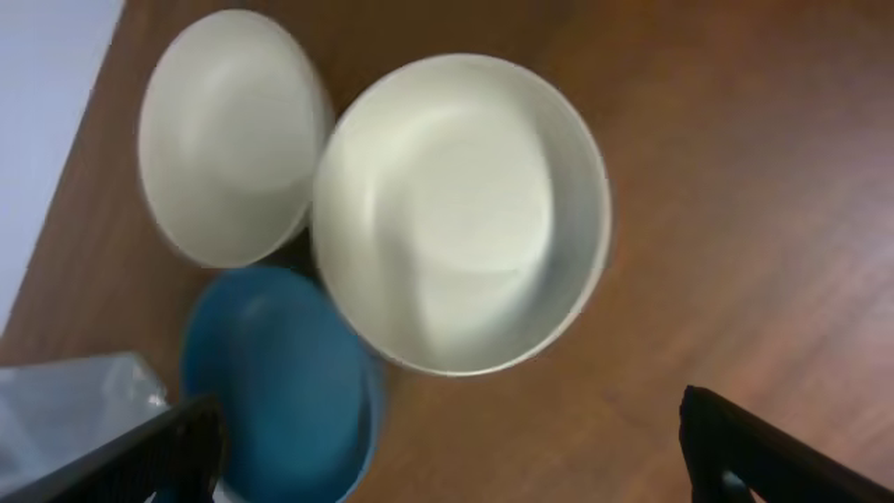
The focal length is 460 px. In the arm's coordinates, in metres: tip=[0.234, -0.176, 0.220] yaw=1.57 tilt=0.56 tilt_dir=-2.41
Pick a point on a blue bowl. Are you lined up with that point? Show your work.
Blue bowl: at (277, 356)
Spot straight below the gripper: (575, 296)
Gap right in the image ≈ -0.260 m
Gap up in the image ≈ -0.070 m
Image right, in the arm's axes = (cos(yaw), sin(yaw)) = (cos(1.57), sin(1.57)) = (0.001, 1.000)
Image up, in the arm's axes = (-sin(yaw), cos(yaw)) = (-1.000, 0.001)
Move = gap right × image right + gap up × image up = -0.260 × (0.001, 1.000) + (-0.070) × (-1.000, 0.001) = (0.070, -0.260) m
Target = tip + move = (0.234, -0.176) + (0.070, -0.260) = (0.304, -0.436) m
Distance to move = √(0.070² + (-0.260)²) = 0.269 m
Lined up (within 0.02 m)? 0.269 ≥ 0.02, so no
